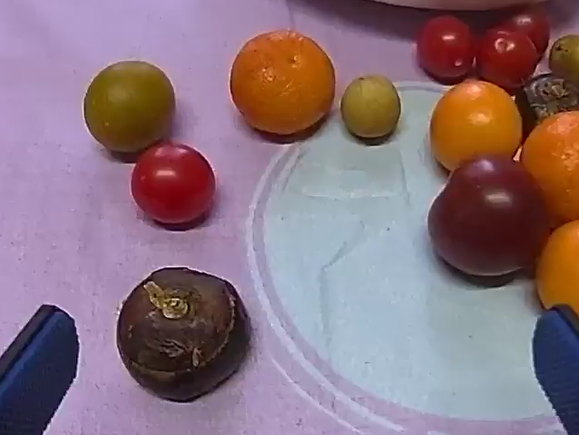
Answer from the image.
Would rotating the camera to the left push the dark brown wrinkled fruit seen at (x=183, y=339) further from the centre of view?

No.

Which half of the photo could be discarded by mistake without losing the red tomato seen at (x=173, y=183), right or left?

Right.

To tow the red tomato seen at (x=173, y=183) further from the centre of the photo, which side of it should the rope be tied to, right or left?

Left.

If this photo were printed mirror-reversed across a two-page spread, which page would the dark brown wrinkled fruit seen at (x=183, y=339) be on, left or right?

Right.

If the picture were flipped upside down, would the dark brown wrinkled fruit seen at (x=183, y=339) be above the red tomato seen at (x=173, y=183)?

Yes.

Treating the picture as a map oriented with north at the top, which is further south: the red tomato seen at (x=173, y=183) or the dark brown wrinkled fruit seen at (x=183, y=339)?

The dark brown wrinkled fruit.

